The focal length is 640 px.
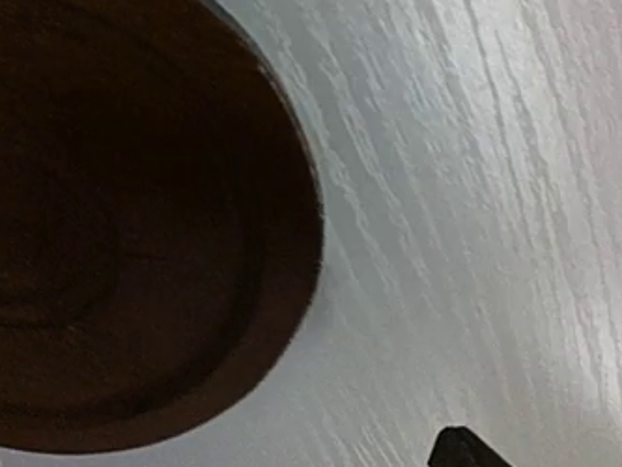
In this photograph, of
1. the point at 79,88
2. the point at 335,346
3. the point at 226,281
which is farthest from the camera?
the point at 335,346

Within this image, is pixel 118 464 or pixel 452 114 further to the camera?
pixel 118 464

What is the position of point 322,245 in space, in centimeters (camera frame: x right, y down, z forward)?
(0.2, 0.2, 12.1)

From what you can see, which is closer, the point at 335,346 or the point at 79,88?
the point at 79,88

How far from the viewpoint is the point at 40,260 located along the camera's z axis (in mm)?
107

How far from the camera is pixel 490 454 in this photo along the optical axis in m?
0.090

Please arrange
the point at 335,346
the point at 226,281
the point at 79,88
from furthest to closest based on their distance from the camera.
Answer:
the point at 335,346, the point at 226,281, the point at 79,88

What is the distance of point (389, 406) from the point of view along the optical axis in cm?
14.9

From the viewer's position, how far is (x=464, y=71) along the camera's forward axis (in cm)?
10.6

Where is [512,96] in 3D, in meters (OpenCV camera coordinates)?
(0.037, -0.024, 0.110)

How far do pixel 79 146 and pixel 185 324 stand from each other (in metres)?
0.040

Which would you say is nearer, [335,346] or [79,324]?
[79,324]

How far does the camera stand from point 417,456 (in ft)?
0.534

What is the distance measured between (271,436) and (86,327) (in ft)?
0.185

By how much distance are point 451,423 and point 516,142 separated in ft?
0.252

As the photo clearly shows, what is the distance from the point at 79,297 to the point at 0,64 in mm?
46

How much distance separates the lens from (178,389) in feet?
0.411

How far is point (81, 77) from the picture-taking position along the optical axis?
0.090 m

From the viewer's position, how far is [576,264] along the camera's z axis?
135 mm

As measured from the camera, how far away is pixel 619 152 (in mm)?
121

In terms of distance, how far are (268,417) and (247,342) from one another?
0.032 metres

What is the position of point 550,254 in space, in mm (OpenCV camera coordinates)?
(52, 6, 132)

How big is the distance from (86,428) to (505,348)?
0.096m
